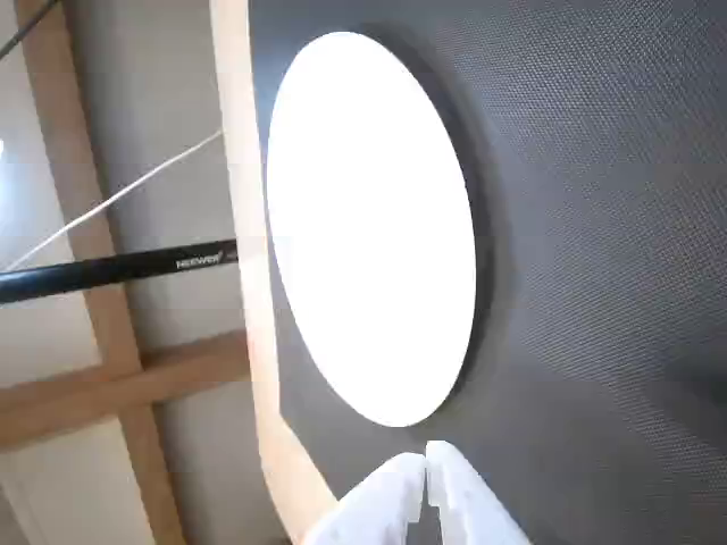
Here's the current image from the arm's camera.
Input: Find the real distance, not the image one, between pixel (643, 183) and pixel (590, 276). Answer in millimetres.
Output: 26 millimeters
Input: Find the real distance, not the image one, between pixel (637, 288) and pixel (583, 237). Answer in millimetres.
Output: 18 millimeters
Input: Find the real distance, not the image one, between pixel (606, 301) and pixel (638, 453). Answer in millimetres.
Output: 44 millimeters
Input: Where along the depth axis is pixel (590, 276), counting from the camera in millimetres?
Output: 107 millimeters
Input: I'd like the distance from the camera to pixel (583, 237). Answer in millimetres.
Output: 105 millimeters
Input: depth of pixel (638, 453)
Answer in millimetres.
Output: 108 millimeters
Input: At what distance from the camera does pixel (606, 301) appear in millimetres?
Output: 105 millimeters
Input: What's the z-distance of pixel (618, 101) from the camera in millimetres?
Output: 92 millimeters
